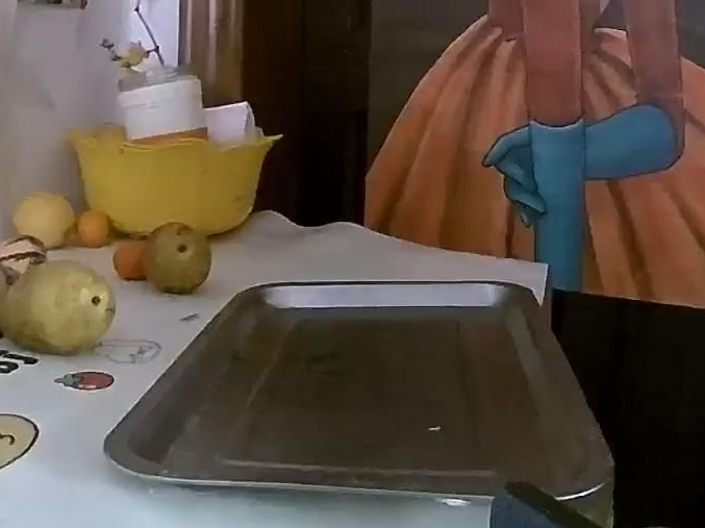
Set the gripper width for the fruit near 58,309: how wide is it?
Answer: ~6.5 centimetres.
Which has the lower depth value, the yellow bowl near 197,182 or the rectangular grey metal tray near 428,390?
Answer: The rectangular grey metal tray.
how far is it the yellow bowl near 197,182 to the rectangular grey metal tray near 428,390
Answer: ~37.9 centimetres.
